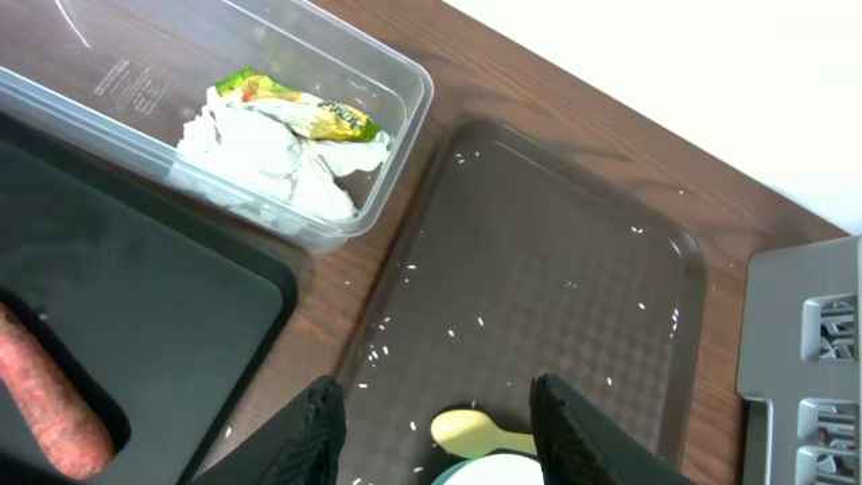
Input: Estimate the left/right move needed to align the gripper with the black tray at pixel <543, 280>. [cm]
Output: Right by 9.7 centimetres.
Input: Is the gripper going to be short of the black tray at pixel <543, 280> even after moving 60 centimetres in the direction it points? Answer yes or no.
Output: No.
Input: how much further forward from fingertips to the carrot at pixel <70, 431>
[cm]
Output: 9.8 centimetres.
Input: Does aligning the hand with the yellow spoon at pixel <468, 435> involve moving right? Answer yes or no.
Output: Yes.
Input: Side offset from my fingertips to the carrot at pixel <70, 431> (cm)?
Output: Left by 20.1 centimetres.
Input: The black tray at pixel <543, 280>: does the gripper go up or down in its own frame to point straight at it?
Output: Down.
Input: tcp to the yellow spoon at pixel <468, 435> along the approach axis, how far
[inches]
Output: 6.4 inches.
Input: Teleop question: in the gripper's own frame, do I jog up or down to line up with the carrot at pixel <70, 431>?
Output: Down.
